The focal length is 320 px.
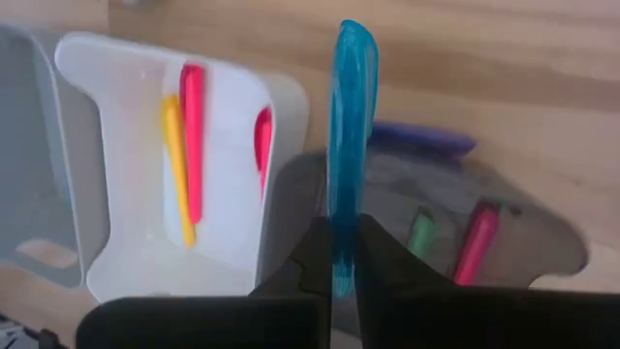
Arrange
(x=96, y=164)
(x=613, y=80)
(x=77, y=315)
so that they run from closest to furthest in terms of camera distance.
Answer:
(x=613, y=80) → (x=96, y=164) → (x=77, y=315)

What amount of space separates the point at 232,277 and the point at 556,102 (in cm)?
27.2

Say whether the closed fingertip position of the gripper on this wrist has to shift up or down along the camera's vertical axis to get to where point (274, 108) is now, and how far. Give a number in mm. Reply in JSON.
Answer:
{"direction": "up", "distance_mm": 52}

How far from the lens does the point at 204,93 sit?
240mm

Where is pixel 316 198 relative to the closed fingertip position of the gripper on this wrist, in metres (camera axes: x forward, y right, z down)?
(0.134, -0.004, -0.002)

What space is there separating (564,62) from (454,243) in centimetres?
12.9

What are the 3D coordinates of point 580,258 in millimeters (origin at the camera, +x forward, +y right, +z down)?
(202, 178, 53)

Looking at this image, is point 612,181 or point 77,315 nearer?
point 612,181

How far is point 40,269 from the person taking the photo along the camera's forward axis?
26.6 cm

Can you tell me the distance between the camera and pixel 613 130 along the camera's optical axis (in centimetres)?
17.5

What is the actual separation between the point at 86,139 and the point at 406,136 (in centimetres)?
21.4

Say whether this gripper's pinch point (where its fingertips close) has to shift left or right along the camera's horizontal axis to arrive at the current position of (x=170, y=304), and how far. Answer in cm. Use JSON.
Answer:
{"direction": "left", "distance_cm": 2.6}

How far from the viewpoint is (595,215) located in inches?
7.54

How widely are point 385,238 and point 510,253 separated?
179mm

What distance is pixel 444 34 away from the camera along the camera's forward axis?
0.186 m

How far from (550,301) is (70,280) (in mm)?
326

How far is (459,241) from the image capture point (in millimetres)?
223

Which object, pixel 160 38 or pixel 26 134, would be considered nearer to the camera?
pixel 160 38

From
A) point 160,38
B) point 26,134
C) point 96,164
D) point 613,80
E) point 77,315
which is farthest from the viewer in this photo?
point 77,315

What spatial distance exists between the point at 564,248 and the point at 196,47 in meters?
0.294

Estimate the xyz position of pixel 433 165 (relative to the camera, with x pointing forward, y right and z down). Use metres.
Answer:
(0.211, 0.085, -0.008)

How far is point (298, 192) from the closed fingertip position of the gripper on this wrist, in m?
0.106

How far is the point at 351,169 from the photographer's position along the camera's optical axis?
0.099 meters

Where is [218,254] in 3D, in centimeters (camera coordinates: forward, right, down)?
(29.4, -8.4, 7.3)

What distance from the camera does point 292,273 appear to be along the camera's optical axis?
0.214 feet

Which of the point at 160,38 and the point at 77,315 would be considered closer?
the point at 160,38

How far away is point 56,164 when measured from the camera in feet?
1.049
